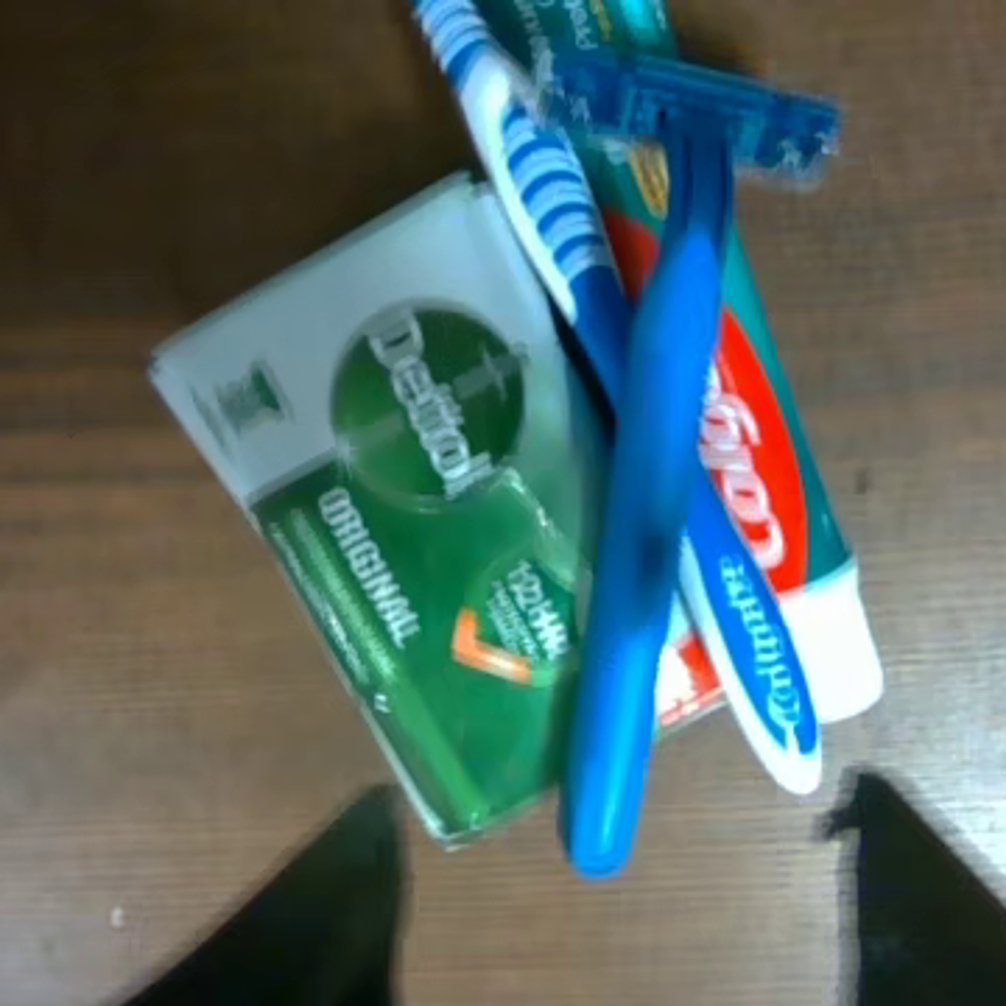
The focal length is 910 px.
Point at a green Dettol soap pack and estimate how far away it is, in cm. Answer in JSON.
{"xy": [378, 401], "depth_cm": 12.4}
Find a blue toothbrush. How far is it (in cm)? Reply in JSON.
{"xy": [532, 166], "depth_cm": 12.3}
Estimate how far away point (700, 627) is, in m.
0.133
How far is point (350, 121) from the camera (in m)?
0.148
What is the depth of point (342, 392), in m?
0.124
